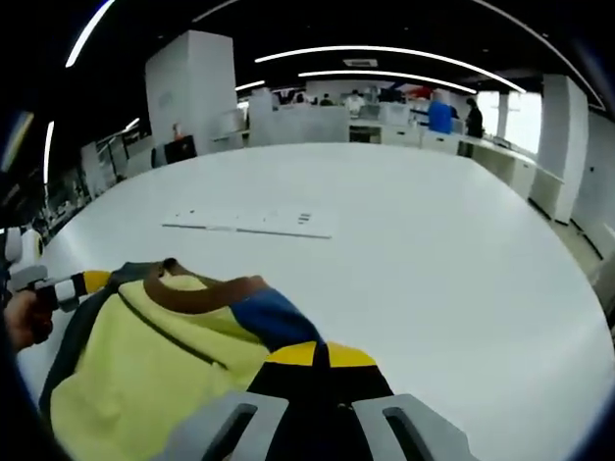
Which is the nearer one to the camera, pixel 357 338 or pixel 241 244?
pixel 357 338

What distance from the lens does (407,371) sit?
0.095 m

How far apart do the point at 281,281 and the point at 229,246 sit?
8.8cm

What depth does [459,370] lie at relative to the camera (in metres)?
0.084

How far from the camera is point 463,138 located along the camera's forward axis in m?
1.576

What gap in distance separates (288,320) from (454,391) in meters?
0.116

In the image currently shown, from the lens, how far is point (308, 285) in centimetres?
16.7

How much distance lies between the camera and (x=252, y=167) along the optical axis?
52.9 cm

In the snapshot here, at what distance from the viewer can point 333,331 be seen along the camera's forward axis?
0.422 feet

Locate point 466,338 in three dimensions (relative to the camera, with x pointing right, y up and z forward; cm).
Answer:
(11.3, -7.5, 10.1)

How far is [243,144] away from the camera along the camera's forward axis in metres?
2.701

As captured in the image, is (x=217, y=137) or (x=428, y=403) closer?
(x=428, y=403)

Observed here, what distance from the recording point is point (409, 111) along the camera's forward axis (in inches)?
62.19

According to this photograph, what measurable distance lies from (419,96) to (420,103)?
0.545 metres

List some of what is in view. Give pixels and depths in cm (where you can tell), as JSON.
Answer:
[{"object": "large white table", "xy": [433, 249], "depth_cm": 18.8}, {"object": "pale-yellow fabric garment", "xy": [153, 372]}, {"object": "thin white rectangular template sheet", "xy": [251, 220], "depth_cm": 27.1}]

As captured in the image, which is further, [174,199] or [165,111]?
[165,111]

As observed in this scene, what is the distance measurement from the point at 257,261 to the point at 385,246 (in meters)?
0.129

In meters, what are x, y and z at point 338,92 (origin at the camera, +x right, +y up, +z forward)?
(0.869, 4.094, 5.137)
